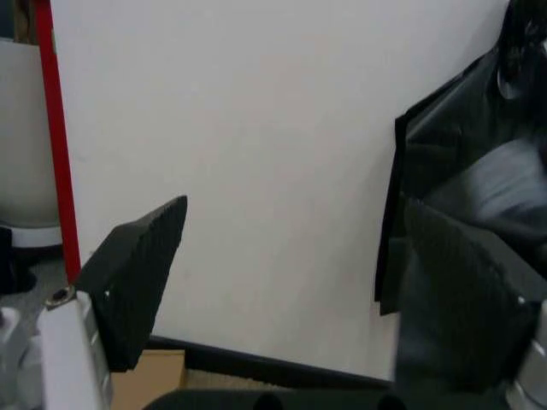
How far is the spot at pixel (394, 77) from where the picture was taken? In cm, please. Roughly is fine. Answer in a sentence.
The spot at pixel (394, 77) lies at roughly 45 cm from the camera.
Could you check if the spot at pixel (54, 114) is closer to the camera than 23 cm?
no
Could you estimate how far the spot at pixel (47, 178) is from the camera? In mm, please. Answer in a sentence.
From the viewpoint of this photo, the spot at pixel (47, 178) is 781 mm away.
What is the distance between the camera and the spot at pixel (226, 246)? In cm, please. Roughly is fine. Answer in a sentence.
The range from the camera to the spot at pixel (226, 246) is 55 cm.
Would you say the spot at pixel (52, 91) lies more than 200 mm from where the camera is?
yes
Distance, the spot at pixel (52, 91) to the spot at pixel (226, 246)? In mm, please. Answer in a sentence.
A straight line from the spot at pixel (52, 91) to the spot at pixel (226, 246) would be 379 mm long.
